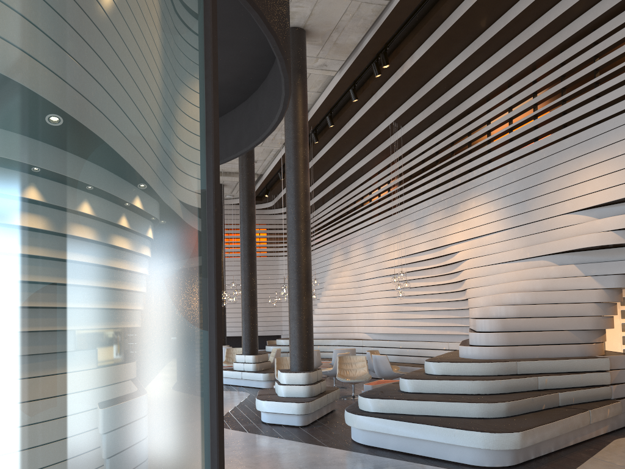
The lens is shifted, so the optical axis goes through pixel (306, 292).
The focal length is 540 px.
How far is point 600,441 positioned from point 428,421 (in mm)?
2167

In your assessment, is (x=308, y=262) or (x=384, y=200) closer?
(x=308, y=262)

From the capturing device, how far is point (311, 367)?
8.13m

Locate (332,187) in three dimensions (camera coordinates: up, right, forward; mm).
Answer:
(3193, 789, 16280)

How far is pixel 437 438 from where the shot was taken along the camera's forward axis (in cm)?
550

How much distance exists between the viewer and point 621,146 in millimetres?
6629

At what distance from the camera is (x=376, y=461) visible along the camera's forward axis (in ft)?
18.3

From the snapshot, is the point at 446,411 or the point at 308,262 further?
the point at 308,262

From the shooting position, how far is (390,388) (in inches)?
281

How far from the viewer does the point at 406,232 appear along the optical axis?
12217 millimetres

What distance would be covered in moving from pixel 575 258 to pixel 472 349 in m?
1.99

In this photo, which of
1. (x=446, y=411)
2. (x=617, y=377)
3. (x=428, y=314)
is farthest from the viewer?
(x=428, y=314)

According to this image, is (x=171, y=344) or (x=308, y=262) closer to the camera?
(x=171, y=344)

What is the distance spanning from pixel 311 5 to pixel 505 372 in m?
5.76

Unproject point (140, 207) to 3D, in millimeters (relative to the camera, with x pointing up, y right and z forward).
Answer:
(186, -363, 1179)

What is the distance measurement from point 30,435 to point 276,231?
65.9 feet

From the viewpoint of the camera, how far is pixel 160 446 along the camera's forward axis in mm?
1189

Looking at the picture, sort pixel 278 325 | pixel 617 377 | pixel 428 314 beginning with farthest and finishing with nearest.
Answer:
pixel 278 325, pixel 428 314, pixel 617 377

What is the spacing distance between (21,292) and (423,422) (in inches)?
206

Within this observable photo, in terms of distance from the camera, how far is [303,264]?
321 inches

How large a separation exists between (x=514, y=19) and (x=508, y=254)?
343 cm

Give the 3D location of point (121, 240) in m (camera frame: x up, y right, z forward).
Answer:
(0.11, -0.39, 1.14)

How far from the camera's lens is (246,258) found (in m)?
12.4
